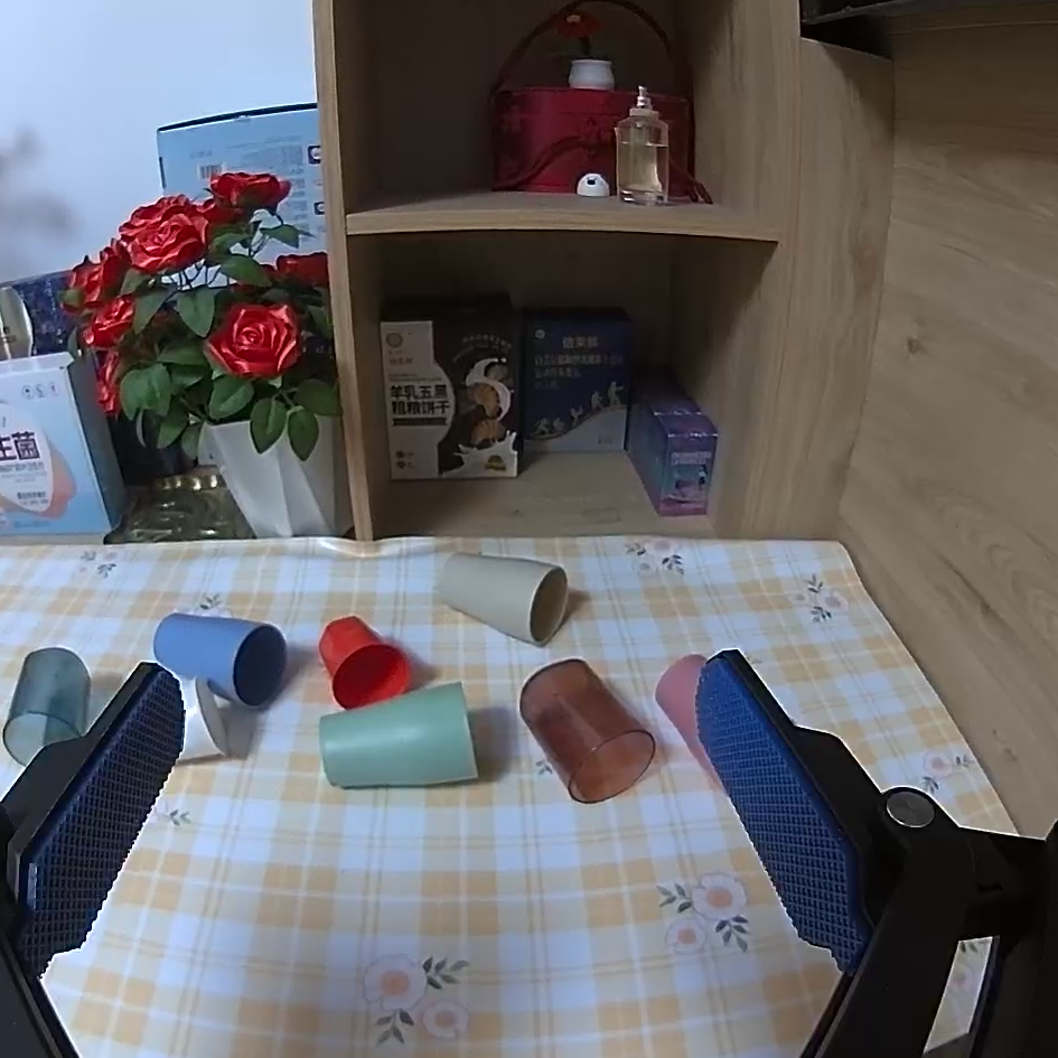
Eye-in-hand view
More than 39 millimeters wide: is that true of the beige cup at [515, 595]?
Yes.
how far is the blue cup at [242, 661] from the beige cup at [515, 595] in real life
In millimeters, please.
236 millimeters.
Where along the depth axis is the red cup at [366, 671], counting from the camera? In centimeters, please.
54.5 centimeters.
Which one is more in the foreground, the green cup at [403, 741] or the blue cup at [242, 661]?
The green cup.
